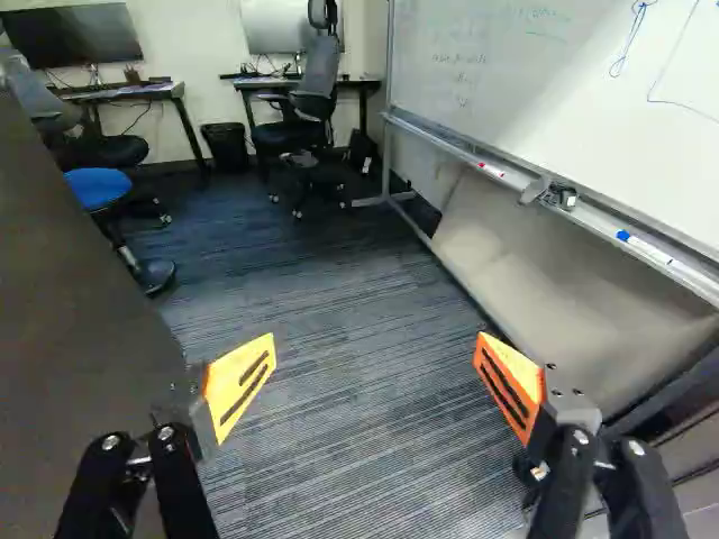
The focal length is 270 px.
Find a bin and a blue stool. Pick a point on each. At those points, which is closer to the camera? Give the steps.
Bin: at (225, 146), depth: about 248.4 cm
Blue stool: at (99, 189), depth: about 105.7 cm
Comparison: 105.7 < 248.4
Closer to the camera: blue stool
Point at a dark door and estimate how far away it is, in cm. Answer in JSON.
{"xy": [80, 292], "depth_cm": 58.5}
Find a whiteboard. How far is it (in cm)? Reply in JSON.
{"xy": [562, 89], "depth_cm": 70.5}
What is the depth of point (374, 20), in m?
2.214
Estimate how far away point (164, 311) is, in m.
1.285
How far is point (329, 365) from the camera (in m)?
1.102
